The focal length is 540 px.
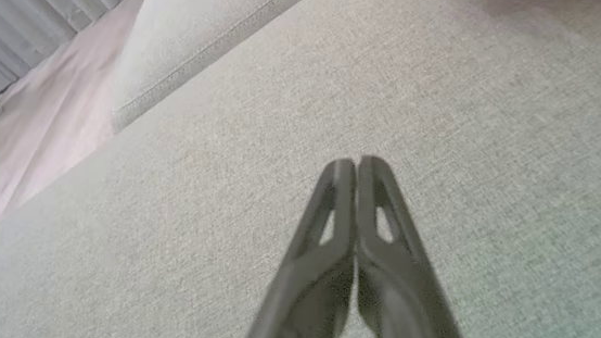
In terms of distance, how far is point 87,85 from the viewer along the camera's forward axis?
258.9 centimetres

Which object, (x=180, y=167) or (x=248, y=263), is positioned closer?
(x=248, y=263)

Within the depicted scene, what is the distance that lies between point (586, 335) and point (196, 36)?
24.50 inches

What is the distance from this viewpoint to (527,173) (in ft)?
0.608

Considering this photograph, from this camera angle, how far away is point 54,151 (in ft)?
6.901

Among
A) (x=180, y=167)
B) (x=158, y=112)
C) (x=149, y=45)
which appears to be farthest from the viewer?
(x=149, y=45)

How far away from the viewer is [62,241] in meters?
0.372

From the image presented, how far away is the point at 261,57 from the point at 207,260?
0.602ft

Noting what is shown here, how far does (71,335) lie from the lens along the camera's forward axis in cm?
28.9

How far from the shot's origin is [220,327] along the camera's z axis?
227 millimetres

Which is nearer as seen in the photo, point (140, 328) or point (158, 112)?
point (140, 328)

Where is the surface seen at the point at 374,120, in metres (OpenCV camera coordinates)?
(0.035, -0.023, 0.252)

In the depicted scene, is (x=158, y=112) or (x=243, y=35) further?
(x=243, y=35)

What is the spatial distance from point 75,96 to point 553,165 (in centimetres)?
268.5

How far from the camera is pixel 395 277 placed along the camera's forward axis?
0.240 ft

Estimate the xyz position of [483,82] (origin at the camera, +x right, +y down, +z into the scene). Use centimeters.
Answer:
(8.0, -3.8, 22.5)

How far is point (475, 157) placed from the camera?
0.664ft

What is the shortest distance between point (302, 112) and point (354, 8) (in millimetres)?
103

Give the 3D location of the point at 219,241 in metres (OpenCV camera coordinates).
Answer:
(-0.038, 0.034, 0.262)

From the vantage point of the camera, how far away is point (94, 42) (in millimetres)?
3262

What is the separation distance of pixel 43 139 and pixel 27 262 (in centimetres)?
218.1

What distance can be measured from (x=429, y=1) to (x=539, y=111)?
0.124 meters

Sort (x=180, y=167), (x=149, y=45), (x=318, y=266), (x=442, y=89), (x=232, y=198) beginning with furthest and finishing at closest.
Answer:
(x=149, y=45) → (x=180, y=167) → (x=232, y=198) → (x=442, y=89) → (x=318, y=266)
